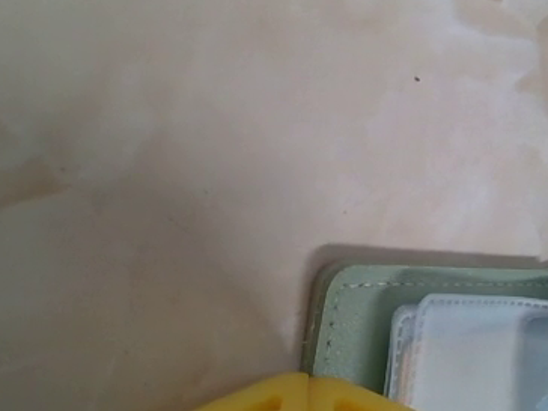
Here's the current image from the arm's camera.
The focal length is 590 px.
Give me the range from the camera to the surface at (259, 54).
0.086 meters

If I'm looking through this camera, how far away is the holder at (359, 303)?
0.098 meters

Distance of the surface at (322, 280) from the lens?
0.096 meters

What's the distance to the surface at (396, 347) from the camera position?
0.099 meters

